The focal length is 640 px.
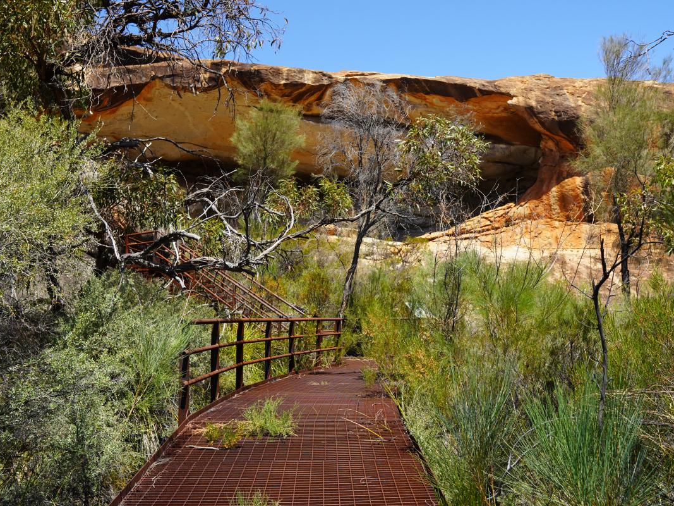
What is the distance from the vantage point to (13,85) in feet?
26.8

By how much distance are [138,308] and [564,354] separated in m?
4.90

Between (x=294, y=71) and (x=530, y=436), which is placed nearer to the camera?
(x=530, y=436)

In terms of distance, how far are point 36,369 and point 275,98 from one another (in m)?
18.3

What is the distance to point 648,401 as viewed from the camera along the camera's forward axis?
3.89 meters

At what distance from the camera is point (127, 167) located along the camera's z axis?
8799 mm

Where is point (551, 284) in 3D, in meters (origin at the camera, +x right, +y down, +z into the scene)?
(2.41, 0.35, 7.15)

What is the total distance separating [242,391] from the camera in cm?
780

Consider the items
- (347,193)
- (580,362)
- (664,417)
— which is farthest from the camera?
(347,193)

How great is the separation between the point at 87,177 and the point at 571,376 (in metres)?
5.80

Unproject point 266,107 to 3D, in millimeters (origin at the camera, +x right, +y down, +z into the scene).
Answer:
(-2316, -4795, 21236)

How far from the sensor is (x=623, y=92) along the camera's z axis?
64.2 ft

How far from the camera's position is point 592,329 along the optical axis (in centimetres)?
568

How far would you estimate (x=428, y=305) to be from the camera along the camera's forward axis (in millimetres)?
8642

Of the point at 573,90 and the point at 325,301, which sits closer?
the point at 325,301

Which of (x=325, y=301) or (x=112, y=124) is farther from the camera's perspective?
(x=112, y=124)

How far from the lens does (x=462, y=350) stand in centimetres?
605

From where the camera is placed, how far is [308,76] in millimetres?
22398

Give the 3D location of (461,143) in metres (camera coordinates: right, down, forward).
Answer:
(2.46, -2.16, 12.63)

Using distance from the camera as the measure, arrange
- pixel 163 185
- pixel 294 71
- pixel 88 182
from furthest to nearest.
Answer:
1. pixel 294 71
2. pixel 163 185
3. pixel 88 182

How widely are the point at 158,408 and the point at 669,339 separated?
4.70m

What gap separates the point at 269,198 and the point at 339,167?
47.7 feet

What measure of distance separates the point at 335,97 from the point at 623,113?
8299mm
